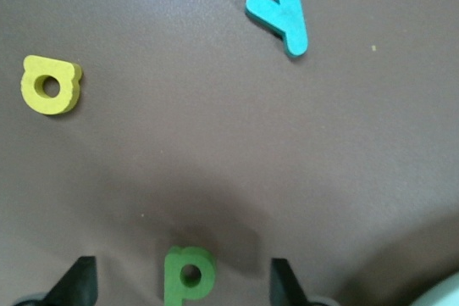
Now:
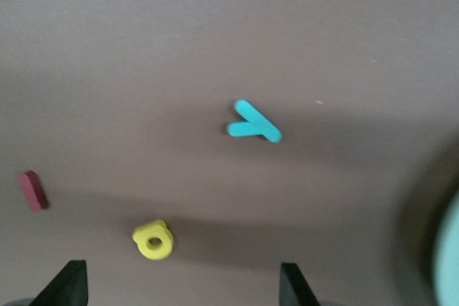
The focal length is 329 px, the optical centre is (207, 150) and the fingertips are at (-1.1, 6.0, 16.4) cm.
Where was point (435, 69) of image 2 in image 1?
out of view
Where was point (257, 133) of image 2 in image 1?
[280, 26]
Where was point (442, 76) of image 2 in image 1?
out of view
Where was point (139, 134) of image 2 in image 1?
out of view
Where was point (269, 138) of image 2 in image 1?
[290, 44]
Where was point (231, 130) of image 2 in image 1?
[252, 0]
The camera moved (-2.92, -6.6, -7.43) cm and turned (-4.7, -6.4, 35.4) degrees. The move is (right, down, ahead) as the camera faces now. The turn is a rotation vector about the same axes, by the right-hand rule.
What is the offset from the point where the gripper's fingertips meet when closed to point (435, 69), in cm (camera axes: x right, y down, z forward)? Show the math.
Match in image 1: out of view, so can't triangulate
Depth by eye ~ 19.9 cm
Right of the camera ~ 14.0 cm
Down from the camera ~ -5.0 cm
From the fingertips = (right, down, depth) - fingertips = (14.0, -5.0, 19.9) - (-1.1, 6.0, 16.4) = (15.1, -11.0, 3.5) cm
If I closed now, would that point be between the fingertips? no
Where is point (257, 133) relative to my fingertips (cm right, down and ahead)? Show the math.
Match in image 1: (280, 26)
Lens distortion: small
Corrected for the turn = (280, 26) rotated by (4.7, 6.4, -35.4) degrees = (221, -39)
Parallax in y = -39 - 133 = -172 px
Pixels from centre = -39 - 150 = -189 px
Depth = (focal length * move down - pixels from centre * move ahead) / parallax = (329 * (-6.6) - (-189) * (-7.43)) / (-172) = (-2171.4 - 1404.27) / (-172) = -3575.67 / (-172) = 20.8 cm
Right of the camera = (x - centre x) * depth / focal length = (257 - 207) * 20.8 / 329 = 3.2 cm
Down from the camera = (y - centre y) * depth / focal length = (133 - 150) * 20.8 / 329 = -1.1 cm
From the fingertips = (right, down, depth) - fingertips = (3.2, -1.1, 20.8) - (-1.1, 6.0, 16.4) = (4.3, -7.1, 4.4) cm
If I closed now, would that point be between the fingertips? no
